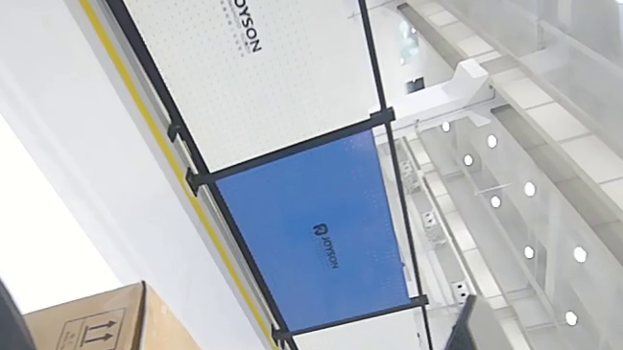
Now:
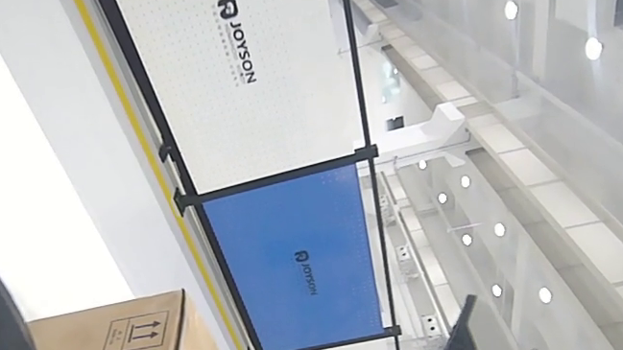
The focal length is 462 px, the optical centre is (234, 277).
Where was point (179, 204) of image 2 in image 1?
[192, 184]
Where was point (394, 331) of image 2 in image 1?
[420, 300]
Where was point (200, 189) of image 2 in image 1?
[212, 167]
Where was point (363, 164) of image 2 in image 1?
[379, 129]
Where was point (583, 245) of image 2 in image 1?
[619, 201]
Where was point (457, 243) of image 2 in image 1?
[485, 205]
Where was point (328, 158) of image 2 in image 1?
[342, 125]
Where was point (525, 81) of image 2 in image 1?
[551, 30]
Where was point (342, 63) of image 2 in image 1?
[353, 26]
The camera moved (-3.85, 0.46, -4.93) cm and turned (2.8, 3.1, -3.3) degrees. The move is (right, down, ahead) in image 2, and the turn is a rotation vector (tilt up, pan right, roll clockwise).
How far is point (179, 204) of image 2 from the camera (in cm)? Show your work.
Match in image 1: (192, 184)
Lens distortion: small
With the camera's turn undone = (192, 184) rotated by (-2.8, -3.1, 3.3) degrees = (172, 204)
Shift in x = 172 − 179 = -7 px, too small to triangulate
Depth by eye ≈ 270.9 cm
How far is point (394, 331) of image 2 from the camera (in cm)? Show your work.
Match in image 1: (420, 300)
Lens distortion: small
With the camera's turn undone = (420, 300) rotated by (-2.8, -3.1, 3.3) degrees = (390, 332)
Shift in x = 390 − 394 = -4 px, too small to triangulate
Depth by eye ≈ 328.5 cm
